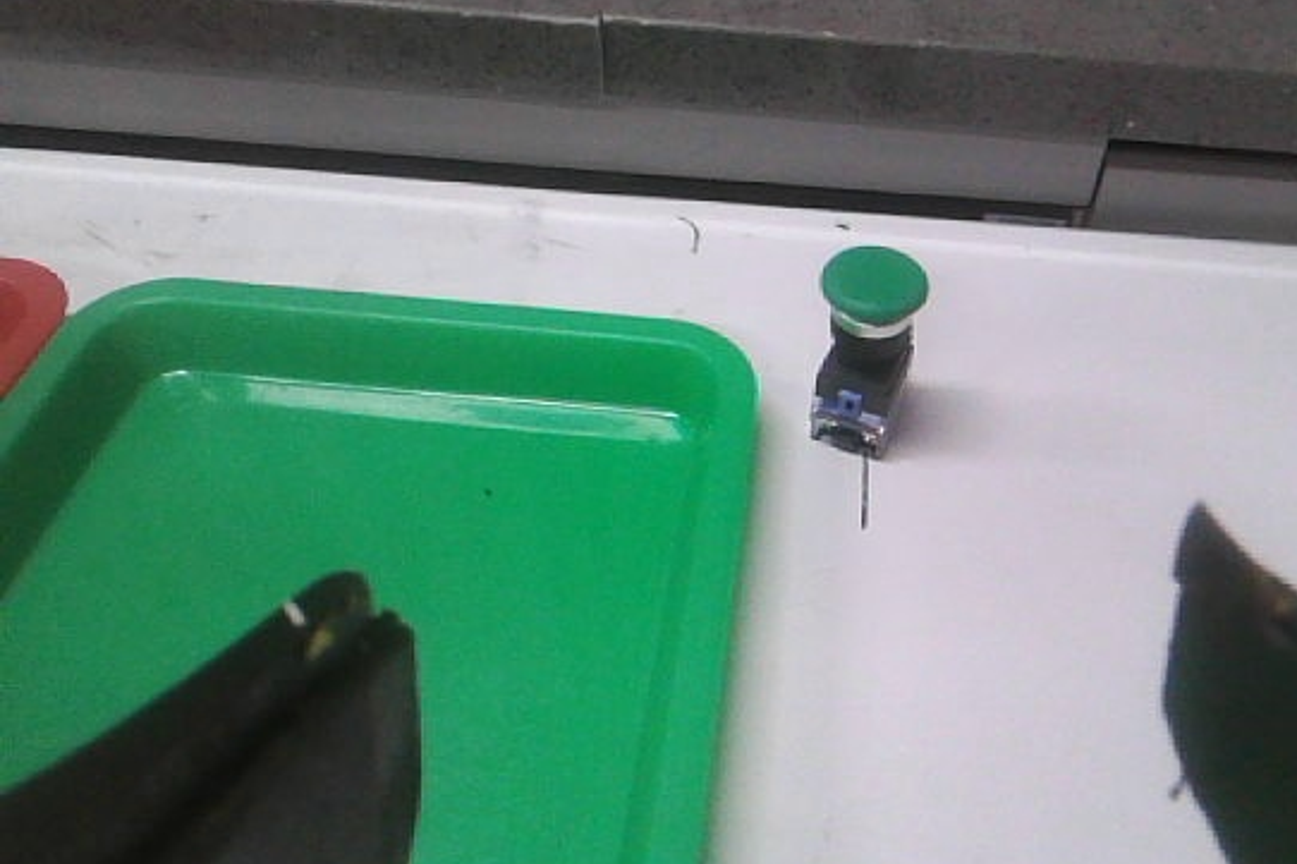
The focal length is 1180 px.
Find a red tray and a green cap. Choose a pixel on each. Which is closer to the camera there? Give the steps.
Red tray: at (39, 283), depth ≈ 46.1 cm
Green cap: at (874, 283), depth ≈ 40.9 cm
Depths: 40.9 < 46.1
Closer to the camera: green cap
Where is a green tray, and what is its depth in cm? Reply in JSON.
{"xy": [530, 475], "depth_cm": 43.3}
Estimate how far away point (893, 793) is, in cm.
34.9
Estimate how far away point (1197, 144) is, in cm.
51.7
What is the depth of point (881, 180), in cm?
56.3
